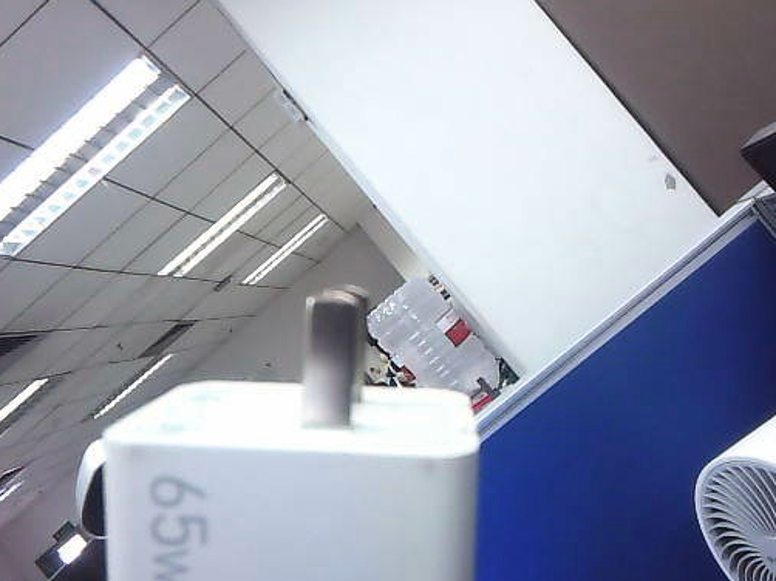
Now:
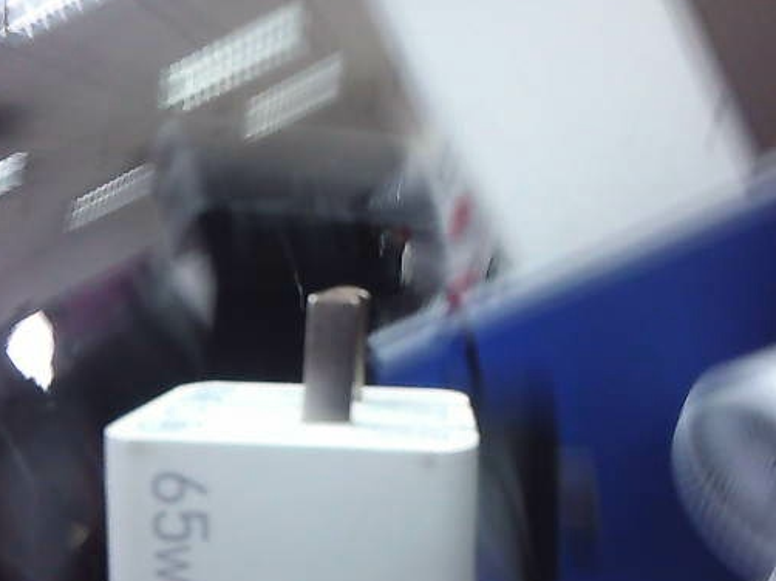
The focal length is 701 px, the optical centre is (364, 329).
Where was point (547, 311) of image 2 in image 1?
[534, 436]
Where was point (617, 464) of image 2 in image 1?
[648, 575]
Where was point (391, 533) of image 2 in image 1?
moved
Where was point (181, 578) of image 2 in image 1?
moved
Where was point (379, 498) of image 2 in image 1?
moved
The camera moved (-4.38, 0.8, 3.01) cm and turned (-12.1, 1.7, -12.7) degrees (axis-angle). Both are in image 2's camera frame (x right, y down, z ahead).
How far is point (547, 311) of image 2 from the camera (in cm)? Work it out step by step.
In image 1: (534, 436)
Lens distortion: small
Without the rotation = (534, 436) rotated by (12.1, -1.7, 12.7) degrees = (499, 320)
Shift in x = 499 − 547 = -48 px
Pixels from centre = 499 − 364 = 135 px
Depth = (focal length × move right − pixels from centre × move ahead) / shift = (701 × (-4.38) − 135 × 3.01) / (-48) = (-3070.38 − 406.35) / (-48) = -3476.73 / (-48) = 72.4 cm
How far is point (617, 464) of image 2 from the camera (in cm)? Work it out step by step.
In image 1: (648, 575)
Lens distortion: small
Without the rotation = (648, 575) rotated by (12.1, -1.7, 12.7) degrees = (568, 467)
Shift in x = 568 − 617 = -49 px
Pixels from centre = 568 − 364 = 204 px
Depth = (focal length × move right − pixels from centre × move ahead) / shift = (701 × (-4.38) − 204 × 3.01) / (-49) = (-3070.38 − 614.04) / (-49) = -3684.42 / (-49) = 75.2 cm
